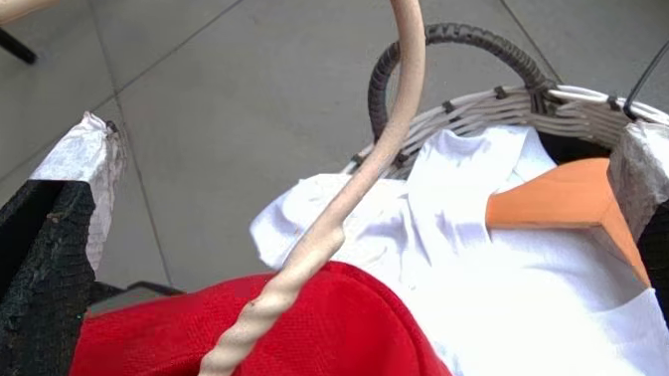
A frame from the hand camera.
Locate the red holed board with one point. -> not visible
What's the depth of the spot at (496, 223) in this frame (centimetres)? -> 42.7
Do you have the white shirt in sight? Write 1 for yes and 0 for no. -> 1
